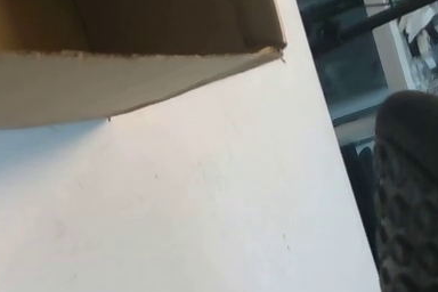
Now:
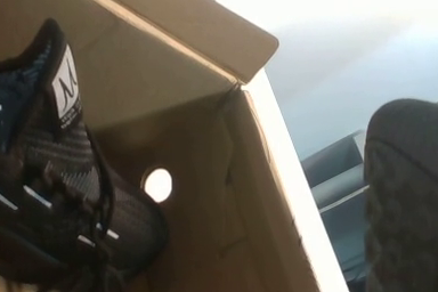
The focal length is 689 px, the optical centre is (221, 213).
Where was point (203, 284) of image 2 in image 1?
out of view
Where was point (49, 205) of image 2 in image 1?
out of view
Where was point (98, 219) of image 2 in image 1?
out of view
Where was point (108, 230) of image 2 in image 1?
out of view
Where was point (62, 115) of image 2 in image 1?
out of view
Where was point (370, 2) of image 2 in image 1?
out of view
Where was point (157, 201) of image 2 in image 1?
out of view
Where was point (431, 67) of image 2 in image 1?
out of view
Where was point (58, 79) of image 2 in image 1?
out of view
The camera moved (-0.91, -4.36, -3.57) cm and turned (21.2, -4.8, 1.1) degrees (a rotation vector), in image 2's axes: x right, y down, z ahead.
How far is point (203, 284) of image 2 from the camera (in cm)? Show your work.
Same point in image 1: out of view, so can't triangulate
Estimated depth ≈ 46.9 cm
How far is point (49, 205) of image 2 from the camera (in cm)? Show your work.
Same point in image 1: out of view, so can't triangulate
Estimated depth ≈ 34.6 cm
